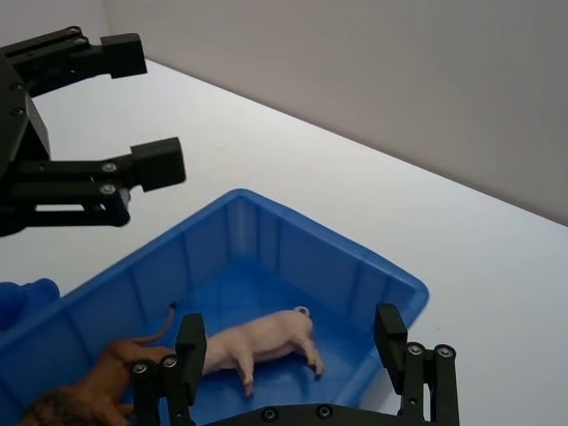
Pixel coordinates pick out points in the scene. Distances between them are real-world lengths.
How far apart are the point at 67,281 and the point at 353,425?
13.22 inches

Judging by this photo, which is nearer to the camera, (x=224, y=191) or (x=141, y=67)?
(x=141, y=67)

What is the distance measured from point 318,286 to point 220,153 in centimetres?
26.0

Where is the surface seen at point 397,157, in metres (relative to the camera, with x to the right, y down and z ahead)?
(0.151, -0.075, 0.546)

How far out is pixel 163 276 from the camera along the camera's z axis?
1.009 feet

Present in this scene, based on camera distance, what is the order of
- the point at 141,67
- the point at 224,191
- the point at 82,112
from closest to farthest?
the point at 141,67, the point at 224,191, the point at 82,112

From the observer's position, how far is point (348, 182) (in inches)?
19.12

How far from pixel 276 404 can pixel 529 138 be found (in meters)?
0.372

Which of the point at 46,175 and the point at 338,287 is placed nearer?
the point at 46,175

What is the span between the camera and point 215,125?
0.581 metres

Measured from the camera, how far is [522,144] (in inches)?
17.30

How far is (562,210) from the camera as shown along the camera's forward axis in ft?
1.460

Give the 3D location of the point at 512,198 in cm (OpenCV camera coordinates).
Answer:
(26.5, -1.7, 47.4)

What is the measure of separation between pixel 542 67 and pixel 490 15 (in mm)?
72

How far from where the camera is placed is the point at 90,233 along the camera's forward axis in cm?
41.2

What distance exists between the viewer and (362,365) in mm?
228

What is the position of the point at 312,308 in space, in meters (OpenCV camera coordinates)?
(0.024, 0.080, 0.340)

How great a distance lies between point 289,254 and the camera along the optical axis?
1.114 feet

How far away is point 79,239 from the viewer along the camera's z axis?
1.329 feet

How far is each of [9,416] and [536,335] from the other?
1.258 ft

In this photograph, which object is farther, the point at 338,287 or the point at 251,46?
the point at 251,46

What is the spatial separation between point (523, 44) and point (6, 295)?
50.1 cm

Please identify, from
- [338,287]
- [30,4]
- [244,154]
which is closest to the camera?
[338,287]
